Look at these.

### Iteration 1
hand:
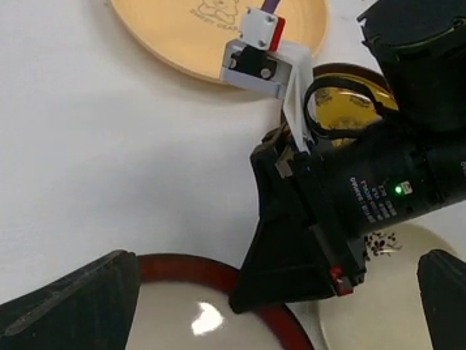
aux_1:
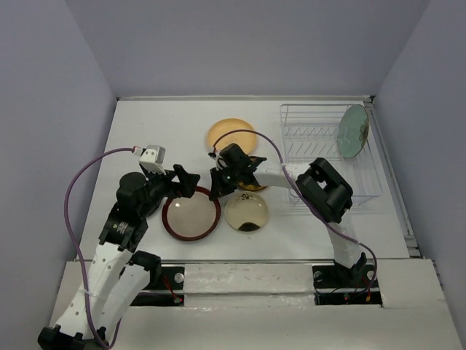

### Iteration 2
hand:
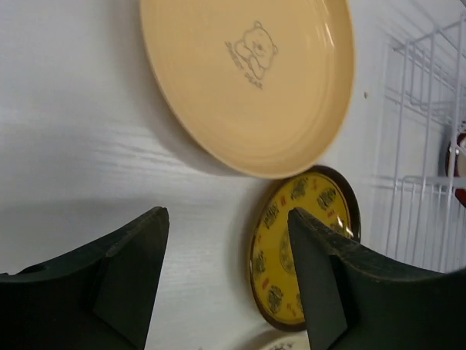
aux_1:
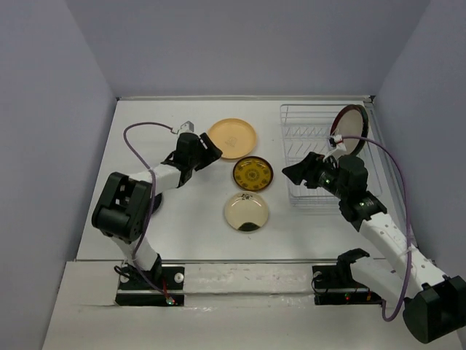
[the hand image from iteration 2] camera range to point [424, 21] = 0.41 meters.
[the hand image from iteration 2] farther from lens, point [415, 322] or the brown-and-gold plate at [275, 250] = The brown-and-gold plate at [275, 250].
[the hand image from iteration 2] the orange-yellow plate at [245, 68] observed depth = 0.23 meters.
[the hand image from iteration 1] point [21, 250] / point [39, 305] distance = 0.26 meters.
